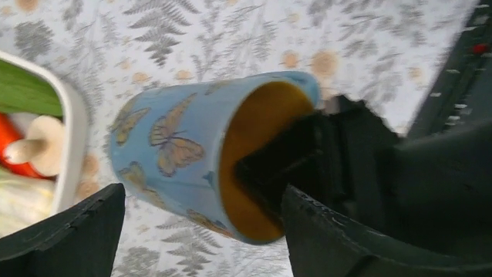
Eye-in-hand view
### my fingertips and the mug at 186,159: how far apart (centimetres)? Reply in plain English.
The straight-line distance between the gripper tips and the mug at 186,159 is 1.5cm.

